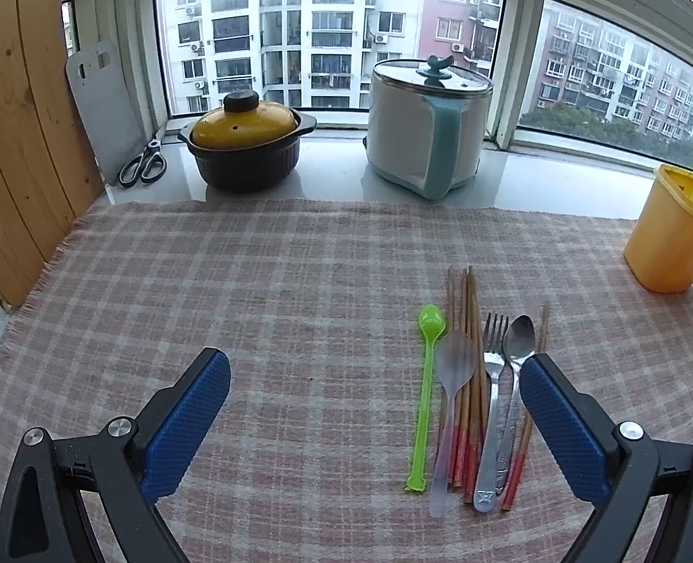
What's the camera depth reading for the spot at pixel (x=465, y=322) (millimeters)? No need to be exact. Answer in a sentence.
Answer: It's roughly 316 millimeters from the lens.
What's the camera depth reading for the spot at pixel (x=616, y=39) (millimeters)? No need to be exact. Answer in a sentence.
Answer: It's roughly 416 millimeters from the lens.
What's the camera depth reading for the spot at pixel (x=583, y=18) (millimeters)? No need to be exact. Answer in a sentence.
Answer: It's roughly 403 millimeters from the lens.
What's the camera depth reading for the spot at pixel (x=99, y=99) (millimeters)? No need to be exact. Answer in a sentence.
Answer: It's roughly 408 millimeters from the lens.
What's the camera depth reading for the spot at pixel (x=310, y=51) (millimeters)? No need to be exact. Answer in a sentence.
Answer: It's roughly 521 millimeters from the lens.
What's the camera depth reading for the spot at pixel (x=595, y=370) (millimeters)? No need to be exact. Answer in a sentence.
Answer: It's roughly 273 millimeters from the lens.
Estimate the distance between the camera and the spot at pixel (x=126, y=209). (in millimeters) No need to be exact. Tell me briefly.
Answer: 431 millimeters or so.
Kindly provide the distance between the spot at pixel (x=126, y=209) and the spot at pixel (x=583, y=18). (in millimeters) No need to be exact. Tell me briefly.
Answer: Best guess: 850 millimeters.
